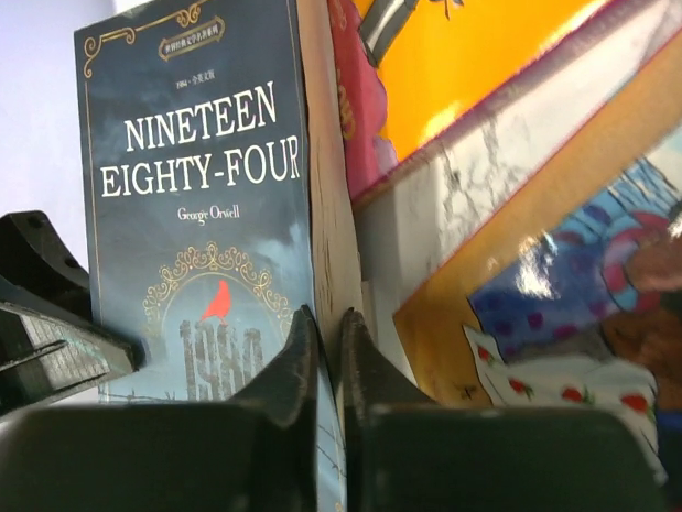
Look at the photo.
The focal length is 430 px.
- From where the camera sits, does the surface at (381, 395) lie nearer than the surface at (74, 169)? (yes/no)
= yes
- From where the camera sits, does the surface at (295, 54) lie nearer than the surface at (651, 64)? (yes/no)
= no
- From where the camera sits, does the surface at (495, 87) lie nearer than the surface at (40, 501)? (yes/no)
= no
